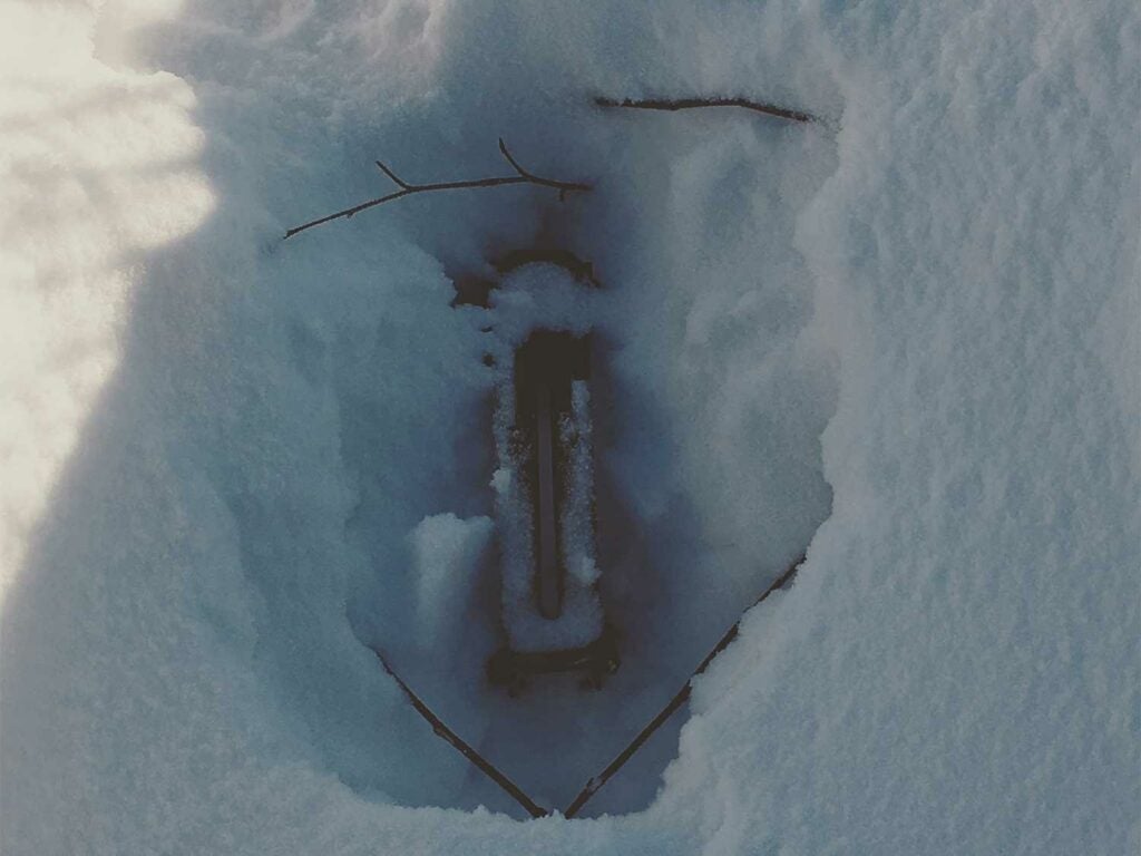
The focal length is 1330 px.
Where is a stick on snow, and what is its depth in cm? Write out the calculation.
Location: (449, 185)
Edges: (285, 233), (588, 185)
Apparent size = √((588 - 285)² + (233 - 185)²) = 307 px
True size ≈ 18.0 cm
Distance from the camera = focal length · true size / apparent size = 1330 · 18.0 / 307 = 78.0 cm
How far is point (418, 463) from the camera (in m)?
0.759
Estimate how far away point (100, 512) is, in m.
0.663
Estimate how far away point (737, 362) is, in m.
0.747
